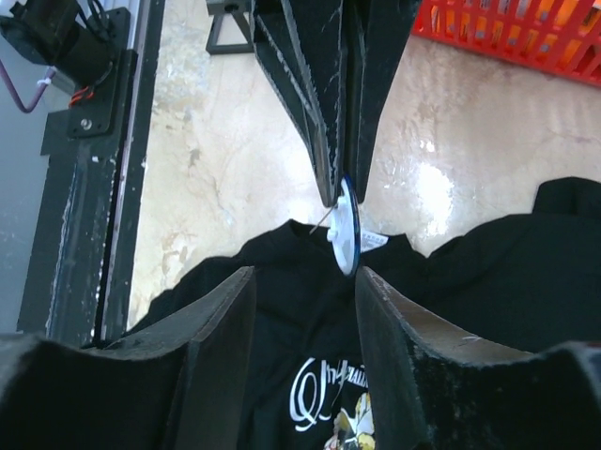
Question: Please report the distance between the lens and the brooch at pixel (347, 230). Answer in a sentence.
Answer: It's about 0.144 meters away.

Question: Please tell me the depth of the spot at pixel (487, 86) as seen from the camera. Tell me briefly.
Answer: Depth: 0.362 meters.

Question: Need depth of the spot at pixel (501, 234) from the camera. Tell me briefly.
Answer: 0.297 meters, roughly.

Question: So how far away from us is the spot at pixel (7, 196) in this picture? Tell me briefly.
Answer: 0.502 meters or so.

Question: Of the spot at pixel (231, 163) and the spot at pixel (508, 43), is the latter farther from the camera? (Y/N)
Answer: N

Question: ok so the spot at pixel (35, 198) and the spot at pixel (337, 381), which one is further away from the camera in this shot
Answer in a sentence.
Answer: The spot at pixel (35, 198) is the farther one.

Question: Kindly provide the distance between the brooch at pixel (347, 230) and the spot at pixel (501, 234). Tell me briefly.
Answer: ~0.209 meters

